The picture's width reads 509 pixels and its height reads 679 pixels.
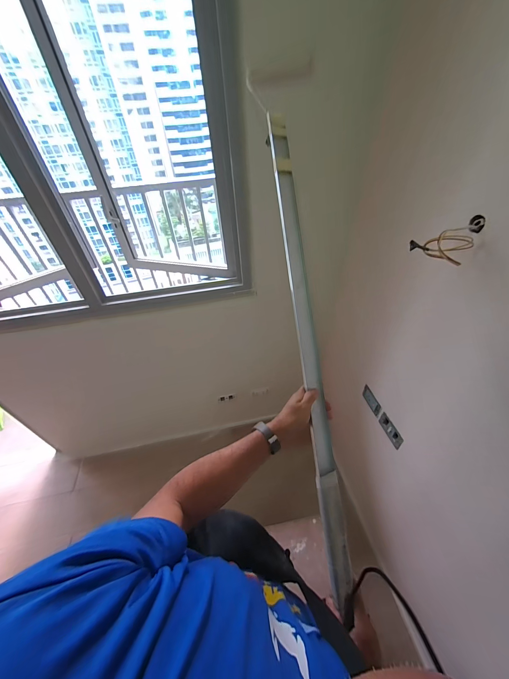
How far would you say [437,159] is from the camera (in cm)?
60.3

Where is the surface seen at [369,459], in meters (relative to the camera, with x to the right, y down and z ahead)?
(0.488, 0.509, 1.095)

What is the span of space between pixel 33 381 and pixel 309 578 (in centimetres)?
154.1

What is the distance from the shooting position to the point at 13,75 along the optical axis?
3.097ft

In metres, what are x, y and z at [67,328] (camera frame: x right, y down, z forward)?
(-1.026, -0.058, 1.418)

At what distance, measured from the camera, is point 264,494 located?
41.54 inches

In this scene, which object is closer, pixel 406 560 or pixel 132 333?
pixel 406 560

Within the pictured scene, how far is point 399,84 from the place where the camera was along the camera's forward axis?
61.4cm

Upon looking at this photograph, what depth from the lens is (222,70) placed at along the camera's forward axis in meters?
0.650

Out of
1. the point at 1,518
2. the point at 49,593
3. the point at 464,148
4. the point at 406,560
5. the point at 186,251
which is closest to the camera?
the point at 49,593

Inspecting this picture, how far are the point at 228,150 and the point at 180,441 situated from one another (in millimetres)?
1754

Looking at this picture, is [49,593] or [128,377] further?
[128,377]

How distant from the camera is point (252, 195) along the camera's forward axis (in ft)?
2.751

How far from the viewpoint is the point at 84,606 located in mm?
150

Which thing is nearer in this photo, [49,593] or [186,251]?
[49,593]

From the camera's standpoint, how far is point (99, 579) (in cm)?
16.8

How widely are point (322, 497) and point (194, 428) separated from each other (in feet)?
5.176

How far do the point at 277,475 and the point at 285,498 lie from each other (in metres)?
0.091

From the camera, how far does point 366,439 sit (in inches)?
43.92

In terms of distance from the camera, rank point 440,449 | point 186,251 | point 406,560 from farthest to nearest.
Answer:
point 186,251 > point 406,560 > point 440,449

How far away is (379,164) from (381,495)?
1.154 m

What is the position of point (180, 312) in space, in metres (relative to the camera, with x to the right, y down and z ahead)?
(-0.506, -0.185, 1.779)

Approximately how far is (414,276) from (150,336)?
1553 mm
